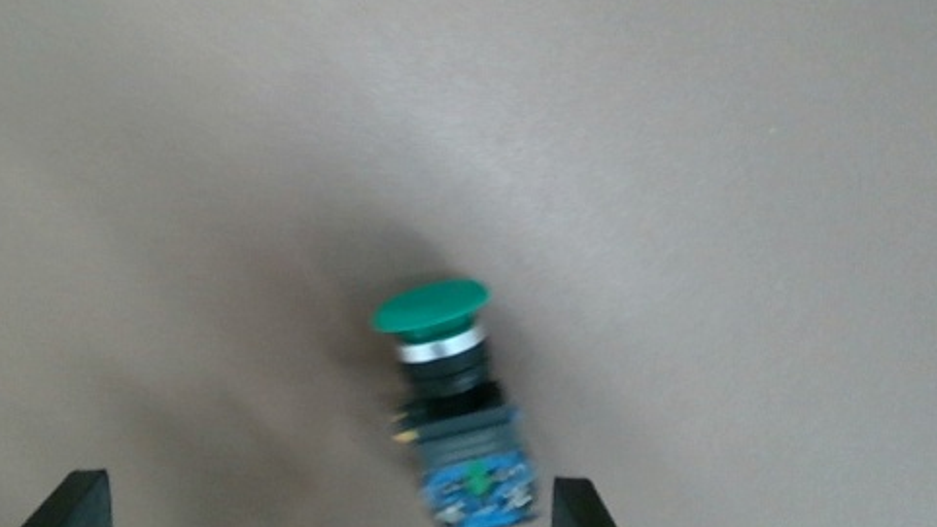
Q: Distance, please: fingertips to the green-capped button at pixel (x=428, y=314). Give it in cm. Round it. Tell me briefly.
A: 8 centimetres from the fingertips.
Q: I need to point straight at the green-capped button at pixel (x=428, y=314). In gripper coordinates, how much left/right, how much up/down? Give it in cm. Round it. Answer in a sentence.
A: Go 2 centimetres right and 2 centimetres up.
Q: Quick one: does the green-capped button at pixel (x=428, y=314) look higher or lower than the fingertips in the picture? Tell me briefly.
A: In the picture, the green-capped button at pixel (x=428, y=314) appears higher than the fingertips.
